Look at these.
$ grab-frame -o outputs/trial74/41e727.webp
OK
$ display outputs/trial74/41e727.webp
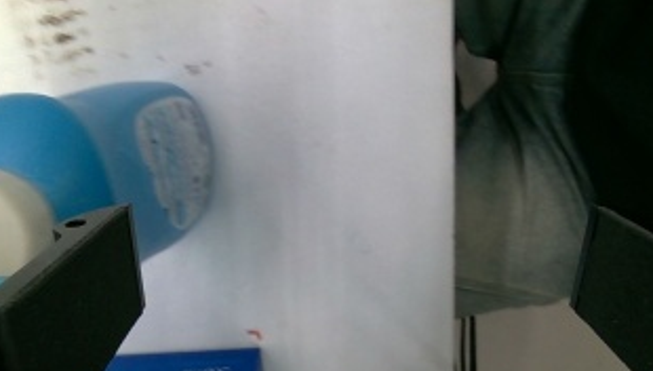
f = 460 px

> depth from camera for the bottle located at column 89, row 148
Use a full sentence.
The bottle located at column 89, row 148 sits 14.0cm from the camera.
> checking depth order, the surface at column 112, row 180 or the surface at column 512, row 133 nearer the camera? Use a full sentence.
Out of the surface at column 112, row 180 and the surface at column 512, row 133, closest to the camera is the surface at column 112, row 180.
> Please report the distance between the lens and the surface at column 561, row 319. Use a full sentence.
From where the picture was taken, the surface at column 561, row 319 is about 105.5cm away.
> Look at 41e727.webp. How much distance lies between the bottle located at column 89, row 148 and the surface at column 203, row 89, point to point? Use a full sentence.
distance from the bottle located at column 89, row 148 to the surface at column 203, row 89 is roughly 15.8cm
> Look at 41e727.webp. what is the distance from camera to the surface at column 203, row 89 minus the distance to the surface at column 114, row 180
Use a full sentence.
From the viewpoint, the surface at column 203, row 89 is farther than the surface at column 114, row 180 by approximately 14.5cm.
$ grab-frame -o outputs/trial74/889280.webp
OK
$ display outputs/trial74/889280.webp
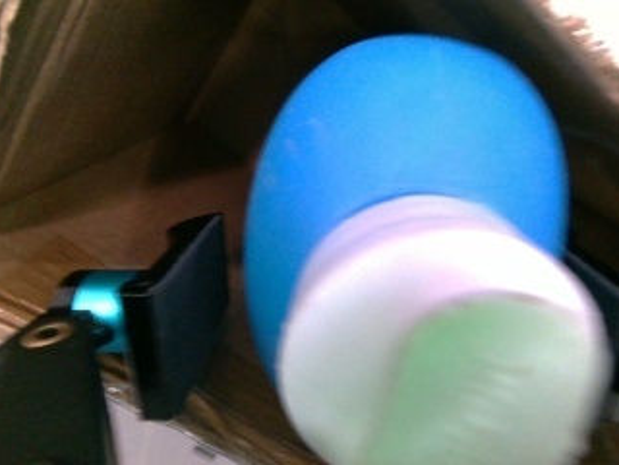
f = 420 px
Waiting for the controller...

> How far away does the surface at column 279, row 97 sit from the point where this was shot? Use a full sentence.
From the viewpoint of this photo, the surface at column 279, row 97 is 21.7cm away.
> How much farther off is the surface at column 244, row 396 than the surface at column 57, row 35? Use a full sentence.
Compared with the surface at column 57, row 35, the surface at column 244, row 396 is farther from the lens by 2.3cm.
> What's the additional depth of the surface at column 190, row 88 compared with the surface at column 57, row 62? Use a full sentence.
Along the optical axis, the surface at column 190, row 88 is offset behind the surface at column 57, row 62 by 11.3cm.
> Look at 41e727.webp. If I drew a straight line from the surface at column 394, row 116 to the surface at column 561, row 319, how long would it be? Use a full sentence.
A straight line from the surface at column 394, row 116 to the surface at column 561, row 319 would be 97.4cm long.
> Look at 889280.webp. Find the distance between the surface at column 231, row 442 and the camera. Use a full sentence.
The distance from the camera to the surface at column 231, row 442 is 8.7cm.
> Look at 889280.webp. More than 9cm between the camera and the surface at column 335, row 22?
Yes
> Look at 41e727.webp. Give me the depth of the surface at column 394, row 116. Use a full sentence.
Relative to the camera, the surface at column 394, row 116 sits at a depth of 29.9cm.
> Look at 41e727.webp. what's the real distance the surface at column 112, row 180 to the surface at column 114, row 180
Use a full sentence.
The vector from the surface at column 112, row 180 to the surface at column 114, row 180 has a length of 0.1cm.
